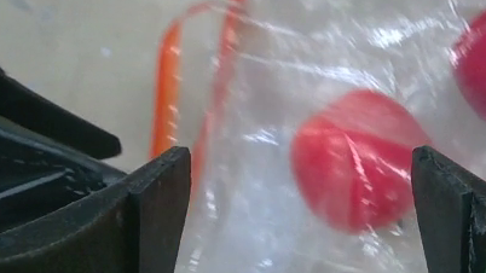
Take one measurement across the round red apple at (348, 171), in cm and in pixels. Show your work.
Physical span ≈ 8.7 cm
Endpoints: (304, 200), (420, 126)
Span in pixels = √((420 − 304)² + (200 − 126)²) = 138 px
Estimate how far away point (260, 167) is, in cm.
33.4
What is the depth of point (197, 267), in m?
0.333
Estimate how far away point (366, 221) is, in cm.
26.1
